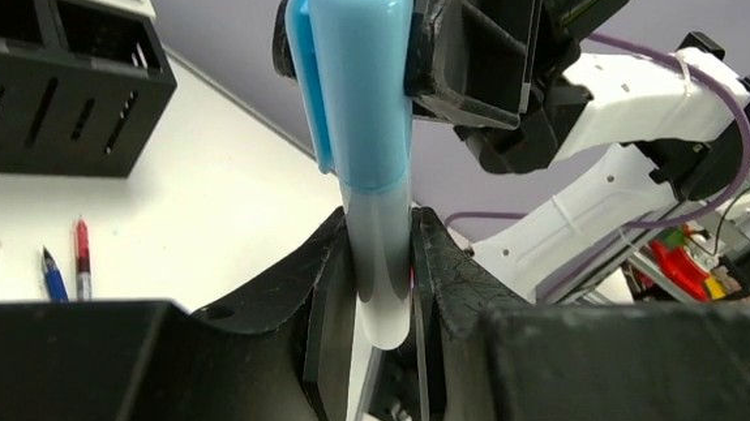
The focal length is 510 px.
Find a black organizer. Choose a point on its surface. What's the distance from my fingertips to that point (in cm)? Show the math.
Where the fingertips would meet: pixel (385, 215), depth ≈ 14.9 cm
Black organizer: pixel (78, 74), depth ≈ 39.9 cm
Forward = object depth − fingertip depth = 39.9 − 14.9 = 25.0 cm
Right of the fingertips ≈ -25.2 cm
Down from the fingertips ≈ -8.3 cm
Total distance = √(forward² + right² + down²) = √(25.0² + (-25.2)² + (-8.3)²) = 36.5 cm
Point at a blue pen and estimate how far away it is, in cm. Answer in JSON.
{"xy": [351, 5], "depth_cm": 7.6}
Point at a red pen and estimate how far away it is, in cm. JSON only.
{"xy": [84, 262], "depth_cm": 41.4}
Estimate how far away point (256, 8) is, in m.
0.72
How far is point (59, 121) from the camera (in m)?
0.42
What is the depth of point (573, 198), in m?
0.47
